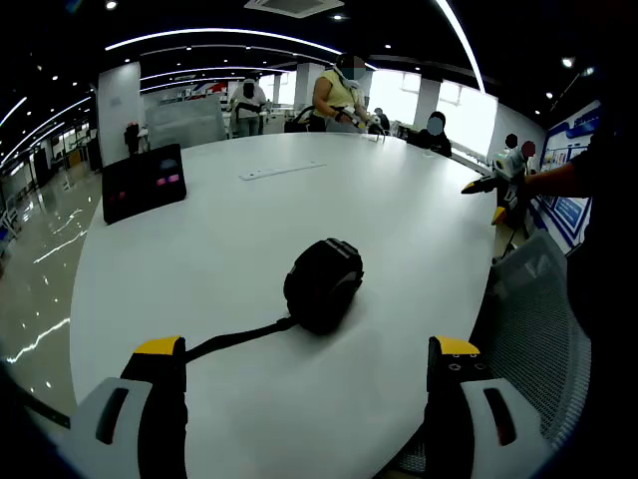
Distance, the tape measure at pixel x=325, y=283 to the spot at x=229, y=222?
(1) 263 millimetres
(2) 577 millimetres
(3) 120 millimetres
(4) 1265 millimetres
1
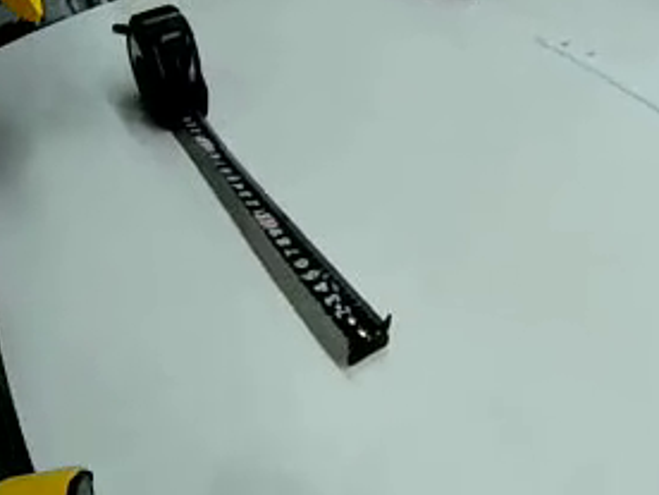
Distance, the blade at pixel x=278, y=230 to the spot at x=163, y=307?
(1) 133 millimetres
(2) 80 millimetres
2
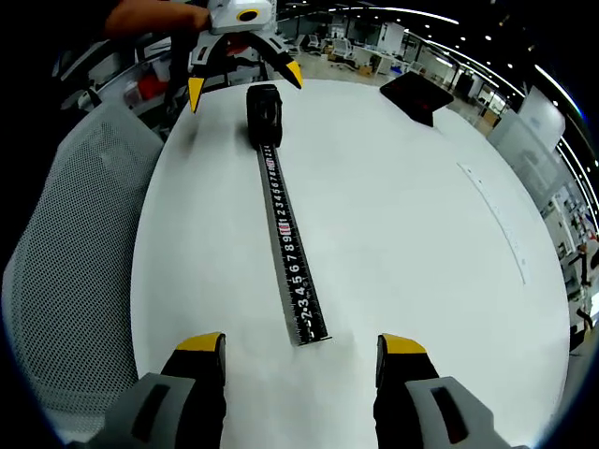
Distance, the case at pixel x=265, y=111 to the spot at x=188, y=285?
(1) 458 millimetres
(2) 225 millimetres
2
